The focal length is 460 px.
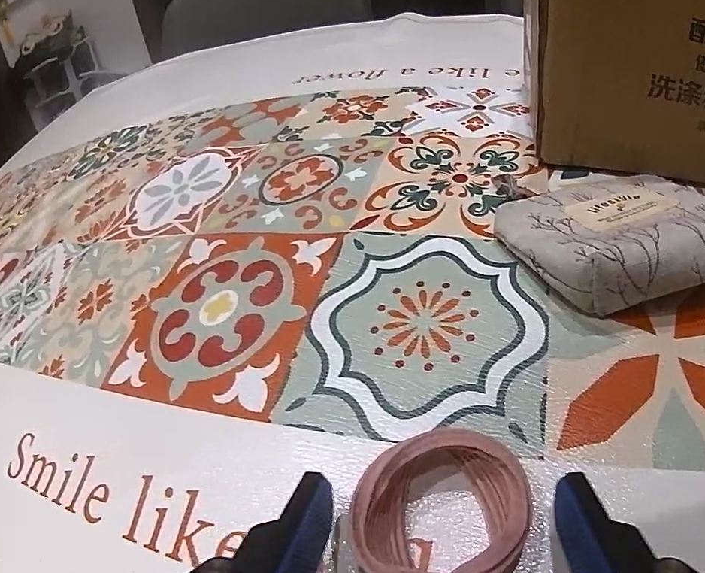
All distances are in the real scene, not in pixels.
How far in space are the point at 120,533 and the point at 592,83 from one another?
0.889ft

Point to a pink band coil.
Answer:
(441, 526)

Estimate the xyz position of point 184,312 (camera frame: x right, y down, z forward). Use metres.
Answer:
(-0.078, 0.009, 0.204)

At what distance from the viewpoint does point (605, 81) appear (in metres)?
0.180

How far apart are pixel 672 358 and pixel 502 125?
0.190 m

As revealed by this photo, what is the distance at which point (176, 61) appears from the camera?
2.219ft

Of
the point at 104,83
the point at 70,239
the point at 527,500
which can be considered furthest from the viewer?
the point at 104,83

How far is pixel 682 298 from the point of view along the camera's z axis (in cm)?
15.1

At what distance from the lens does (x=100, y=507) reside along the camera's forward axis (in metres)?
0.142

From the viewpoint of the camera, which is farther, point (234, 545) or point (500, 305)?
point (500, 305)

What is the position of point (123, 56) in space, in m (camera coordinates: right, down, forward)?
(-0.985, -0.979, 1.589)

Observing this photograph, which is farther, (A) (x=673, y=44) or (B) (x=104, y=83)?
(B) (x=104, y=83)

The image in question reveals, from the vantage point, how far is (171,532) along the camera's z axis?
0.130 metres

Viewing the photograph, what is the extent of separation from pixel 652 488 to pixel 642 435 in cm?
1.8

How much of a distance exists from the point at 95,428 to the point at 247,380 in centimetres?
7.5

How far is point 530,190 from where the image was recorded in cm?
21.5

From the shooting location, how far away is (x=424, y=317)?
170mm

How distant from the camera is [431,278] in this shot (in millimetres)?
184
